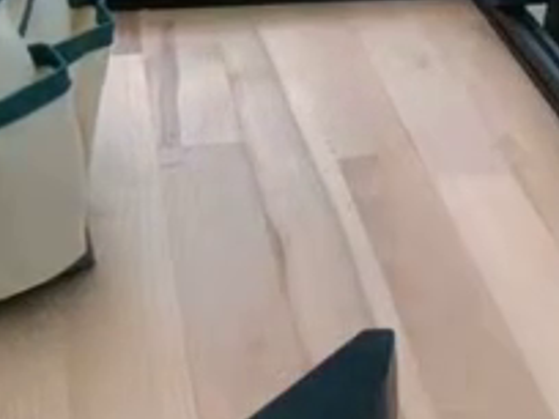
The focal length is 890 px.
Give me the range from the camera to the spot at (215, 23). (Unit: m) 0.621 meters, roughly.
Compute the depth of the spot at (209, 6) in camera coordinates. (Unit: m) The camera is 0.639 meters from the spot at (209, 6).
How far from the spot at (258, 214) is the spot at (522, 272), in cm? Around 13.6 centimeters.
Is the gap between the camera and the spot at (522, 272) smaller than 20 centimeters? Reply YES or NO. NO
